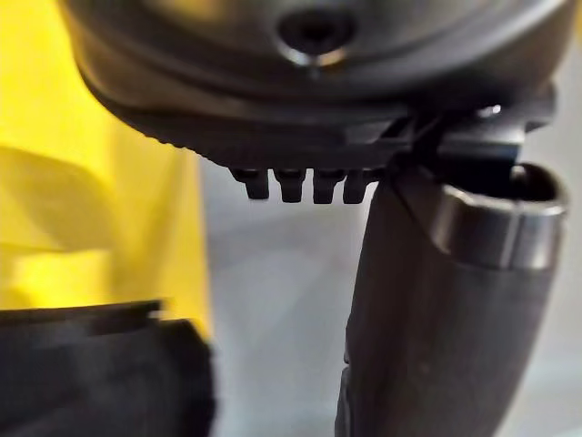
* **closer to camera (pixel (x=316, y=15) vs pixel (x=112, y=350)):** Pixel (x=316, y=15).
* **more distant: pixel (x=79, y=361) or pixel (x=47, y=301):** Pixel (x=47, y=301).
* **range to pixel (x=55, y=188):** 12.4 centimetres.
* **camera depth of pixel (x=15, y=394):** 5.1 centimetres.
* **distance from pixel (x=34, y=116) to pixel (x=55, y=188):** 3.4 centimetres.
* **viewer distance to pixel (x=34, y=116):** 12.2 centimetres.
